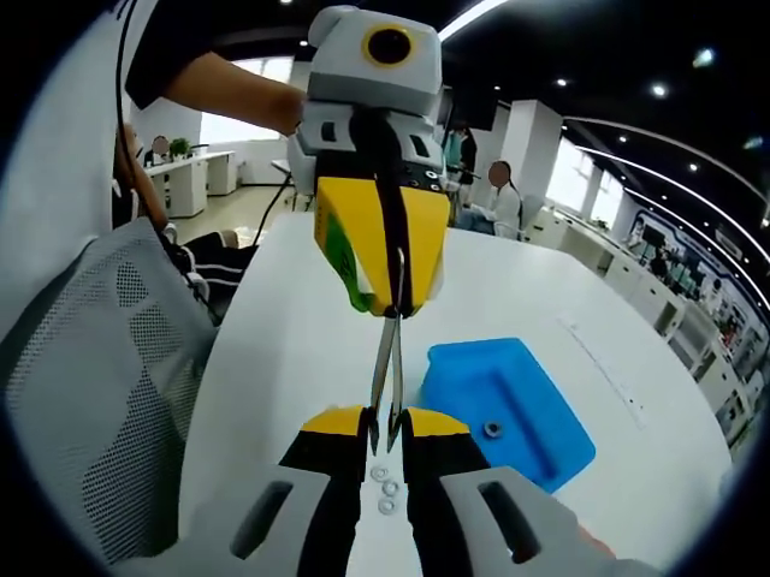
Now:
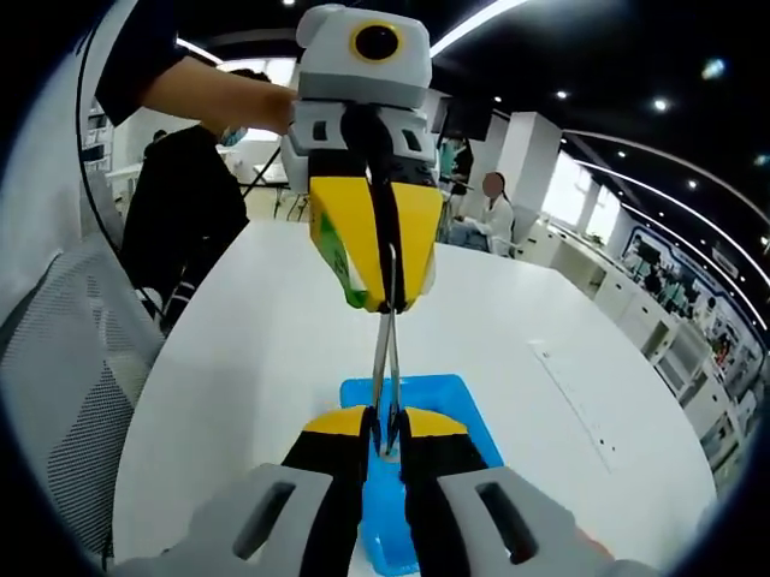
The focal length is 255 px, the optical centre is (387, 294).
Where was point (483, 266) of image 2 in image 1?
[504, 250]
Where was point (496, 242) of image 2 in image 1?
[502, 228]
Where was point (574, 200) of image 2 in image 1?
[577, 185]
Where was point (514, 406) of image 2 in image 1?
[555, 370]
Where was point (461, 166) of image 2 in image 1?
[465, 155]
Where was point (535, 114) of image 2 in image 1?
[536, 102]
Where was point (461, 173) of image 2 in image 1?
[464, 162]
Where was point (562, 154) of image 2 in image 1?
[564, 140]
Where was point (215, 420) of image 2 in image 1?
[291, 403]
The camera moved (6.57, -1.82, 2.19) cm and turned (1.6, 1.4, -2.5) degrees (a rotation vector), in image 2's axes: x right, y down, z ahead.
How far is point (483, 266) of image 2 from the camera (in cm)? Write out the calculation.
In image 1: (504, 250)
Lens distortion: too large to triangulate
Estimated depth ≈ 70.4 cm
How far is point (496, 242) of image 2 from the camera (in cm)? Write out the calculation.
In image 1: (502, 228)
Lens distortion: too large to triangulate
Estimated depth ≈ 203.0 cm
